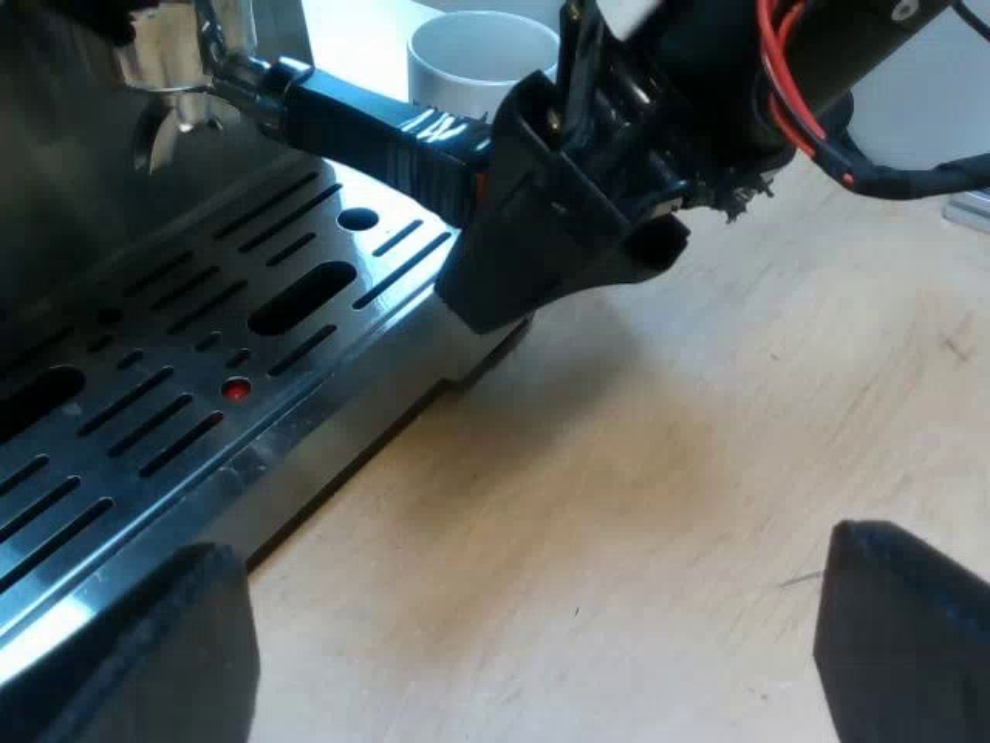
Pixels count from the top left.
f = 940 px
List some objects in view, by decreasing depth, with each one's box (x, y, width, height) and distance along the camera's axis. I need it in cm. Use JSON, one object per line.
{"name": "white mug", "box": [408, 11, 152, 110], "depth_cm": 51.2}
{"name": "silver espresso machine", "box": [0, 0, 510, 683], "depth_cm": 37.4}

